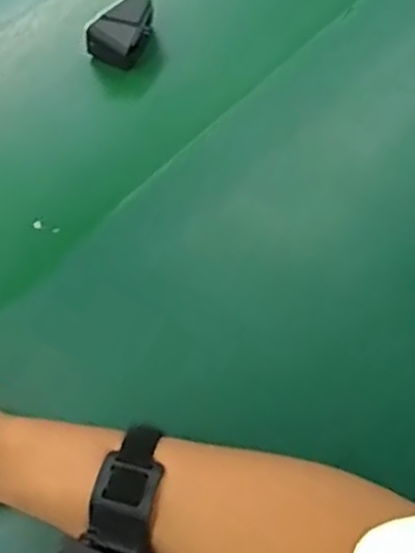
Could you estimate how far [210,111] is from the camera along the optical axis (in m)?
0.615

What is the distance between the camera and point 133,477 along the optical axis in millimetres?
417

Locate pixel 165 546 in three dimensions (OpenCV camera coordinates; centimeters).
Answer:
(-2.3, 14.7, 41.3)

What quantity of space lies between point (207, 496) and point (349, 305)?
32.4cm

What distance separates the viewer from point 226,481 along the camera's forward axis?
1.391 feet

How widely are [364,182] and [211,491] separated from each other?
371mm

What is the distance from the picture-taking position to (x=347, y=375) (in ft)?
2.276

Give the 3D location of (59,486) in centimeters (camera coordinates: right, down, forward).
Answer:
(-8.6, 12.0, 43.1)

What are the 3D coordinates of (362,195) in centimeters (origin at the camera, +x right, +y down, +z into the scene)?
(15.0, -8.0, 68.9)

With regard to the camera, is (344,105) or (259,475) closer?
(259,475)

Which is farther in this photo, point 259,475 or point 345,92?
point 345,92

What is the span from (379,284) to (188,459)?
336 mm

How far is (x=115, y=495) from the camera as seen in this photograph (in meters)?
0.413

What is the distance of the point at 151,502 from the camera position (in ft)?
1.352

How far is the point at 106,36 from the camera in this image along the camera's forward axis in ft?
1.959

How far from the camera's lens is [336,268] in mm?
695

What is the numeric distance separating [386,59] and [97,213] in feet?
1.018

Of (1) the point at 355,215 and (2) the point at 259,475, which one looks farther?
(1) the point at 355,215

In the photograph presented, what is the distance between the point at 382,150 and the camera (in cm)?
68.3

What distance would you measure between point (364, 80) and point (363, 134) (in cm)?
5.0

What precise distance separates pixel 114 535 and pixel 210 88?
1.233 ft
